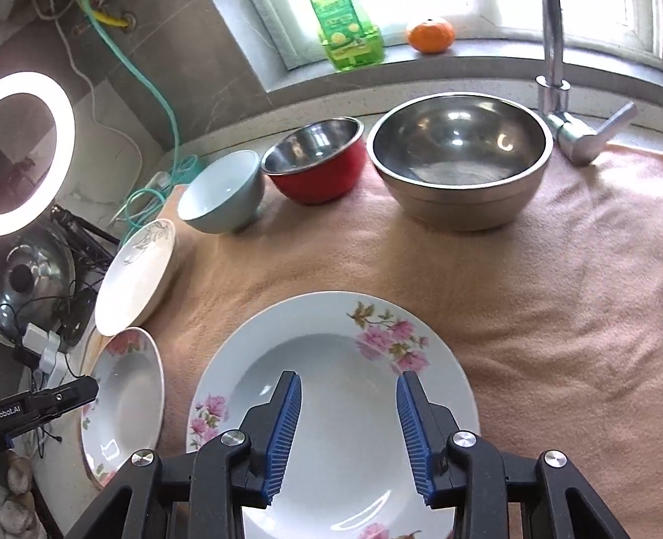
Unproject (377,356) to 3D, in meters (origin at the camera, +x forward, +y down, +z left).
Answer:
(0.188, 0.054, -0.028)

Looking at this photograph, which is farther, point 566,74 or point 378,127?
point 566,74

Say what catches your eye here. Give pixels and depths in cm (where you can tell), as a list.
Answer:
- small pink-blossom plate [341,362]: 20.0 cm
- dish-soap bottle [346,19]

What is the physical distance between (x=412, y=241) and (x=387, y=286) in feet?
0.15

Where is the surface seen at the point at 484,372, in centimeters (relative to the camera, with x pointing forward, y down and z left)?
(17.2, 6.4, -9.7)

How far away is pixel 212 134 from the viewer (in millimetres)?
595

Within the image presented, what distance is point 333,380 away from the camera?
199 mm

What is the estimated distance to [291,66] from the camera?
0.54 meters

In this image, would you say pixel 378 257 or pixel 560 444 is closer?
pixel 560 444

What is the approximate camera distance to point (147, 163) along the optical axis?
25.23 inches

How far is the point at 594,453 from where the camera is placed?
112mm

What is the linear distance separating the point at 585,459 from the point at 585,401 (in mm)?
38

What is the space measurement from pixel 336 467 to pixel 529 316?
16.5 centimetres

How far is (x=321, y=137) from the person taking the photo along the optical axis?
33.1cm

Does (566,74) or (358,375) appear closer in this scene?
(358,375)

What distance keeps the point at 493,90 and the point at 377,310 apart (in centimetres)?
40.0

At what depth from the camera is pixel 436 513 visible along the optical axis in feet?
0.38

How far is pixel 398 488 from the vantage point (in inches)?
5.76
